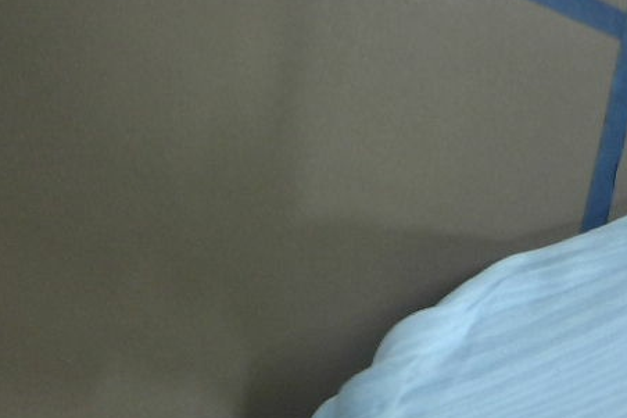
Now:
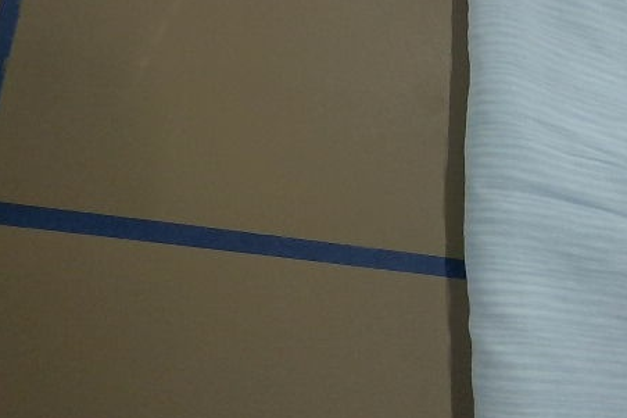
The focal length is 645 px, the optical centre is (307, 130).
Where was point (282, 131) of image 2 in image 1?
out of view
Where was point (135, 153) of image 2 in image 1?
out of view
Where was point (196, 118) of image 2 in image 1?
out of view
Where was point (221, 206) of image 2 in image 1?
out of view
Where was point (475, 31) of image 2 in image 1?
out of view
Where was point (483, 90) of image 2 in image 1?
out of view
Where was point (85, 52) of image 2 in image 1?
out of view
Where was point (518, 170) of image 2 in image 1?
out of view
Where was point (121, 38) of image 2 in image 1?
out of view
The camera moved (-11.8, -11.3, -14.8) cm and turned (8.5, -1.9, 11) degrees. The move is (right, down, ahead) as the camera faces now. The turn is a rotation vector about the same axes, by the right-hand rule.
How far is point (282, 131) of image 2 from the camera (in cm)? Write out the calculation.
Match in image 1: out of view, so can't triangulate
Estimated depth ~ 32.4 cm
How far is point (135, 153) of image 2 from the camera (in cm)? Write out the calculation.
Match in image 1: out of view, so can't triangulate
Estimated depth ~ 30.4 cm
